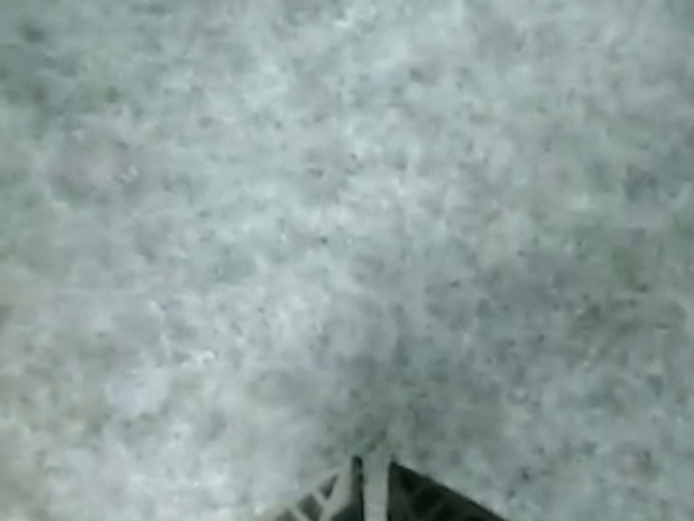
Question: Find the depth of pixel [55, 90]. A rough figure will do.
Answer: Around 0.11 m.

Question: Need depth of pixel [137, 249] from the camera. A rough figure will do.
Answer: The camera is 0.12 m from pixel [137, 249].

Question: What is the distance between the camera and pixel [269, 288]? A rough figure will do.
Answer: Close to 0.12 m.

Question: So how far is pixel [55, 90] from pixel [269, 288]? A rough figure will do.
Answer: I'd say 0.04 m.

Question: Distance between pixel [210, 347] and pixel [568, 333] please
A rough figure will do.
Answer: 0.05 m or so.

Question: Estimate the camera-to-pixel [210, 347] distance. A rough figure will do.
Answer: 0.12 m from the camera.

